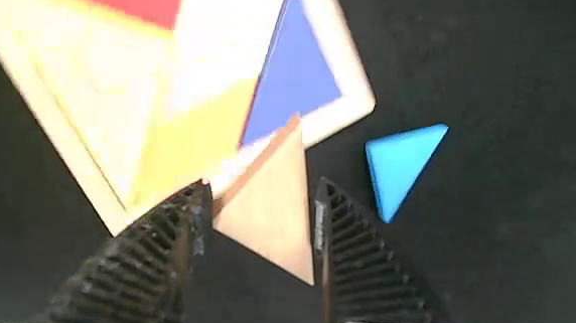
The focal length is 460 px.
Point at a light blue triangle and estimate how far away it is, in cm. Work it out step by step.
Position in the image: (400, 166)
Endpoints: (366, 142), (418, 175)
Apparent span = √((418 - 366)² + (175 - 142)²) = 62 px
Physical span ≈ 2.6 cm
Distance from the camera = focal length · physical span / apparent span = 460 · 2.6 / 62 = 19.3 cm
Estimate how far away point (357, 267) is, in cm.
9.8
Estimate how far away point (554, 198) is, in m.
0.214
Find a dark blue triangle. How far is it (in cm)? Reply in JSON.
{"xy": [293, 71], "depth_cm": 18.1}
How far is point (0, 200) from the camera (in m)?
0.185
